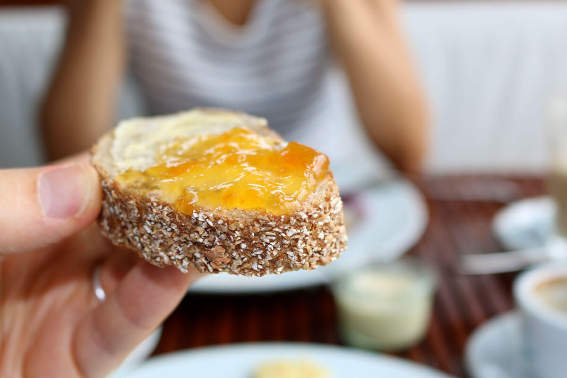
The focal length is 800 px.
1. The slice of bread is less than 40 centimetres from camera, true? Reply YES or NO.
YES
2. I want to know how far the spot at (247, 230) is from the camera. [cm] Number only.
22.6
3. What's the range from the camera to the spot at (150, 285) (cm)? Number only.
26.5
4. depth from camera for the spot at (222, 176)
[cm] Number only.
23.2
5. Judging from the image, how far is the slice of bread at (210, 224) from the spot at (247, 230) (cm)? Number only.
1.0
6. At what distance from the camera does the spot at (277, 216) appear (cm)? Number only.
22.5
